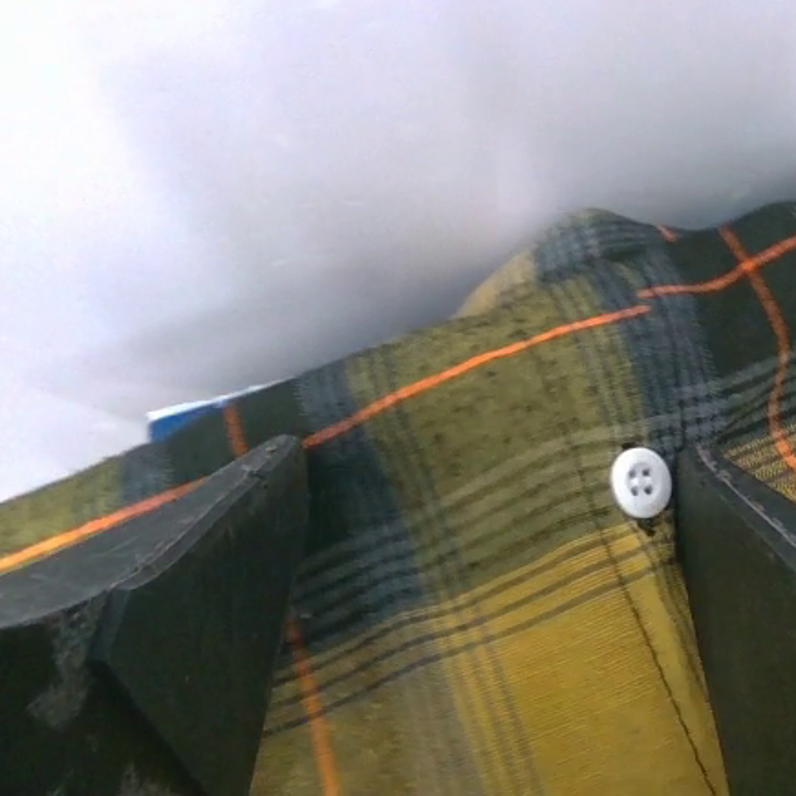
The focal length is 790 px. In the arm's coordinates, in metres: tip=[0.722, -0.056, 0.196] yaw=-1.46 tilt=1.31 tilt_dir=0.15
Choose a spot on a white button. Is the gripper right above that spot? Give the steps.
White button: pixel (639, 471)
Where the gripper would land: (486, 462)
Error right in the image ≈ 0.028 m
Error up in the image ≈ -0.003 m
Image right, in the arm's axes = (cos(yaw), sin(yaw)) = (cos(-1.46), sin(-1.46)) = (0.111, -0.994)
Image up, in the arm's axes = (-sin(yaw), cos(yaw)) = (0.994, 0.111)
Move = error right · image right + error up · image up = 0.028 · (0.111, -0.994) + (-0.003) · (0.994, 0.111) = (0.000, -0.028) m
Goal = tip + move = (0.722, -0.056) + (0.000, -0.028) = (0.722, -0.084) m
Distance to move = √(0.000² + (-0.028)²) = 0.028 m
Lined up (within 0.02 m)? 0.028 ≥ 0.02, so no
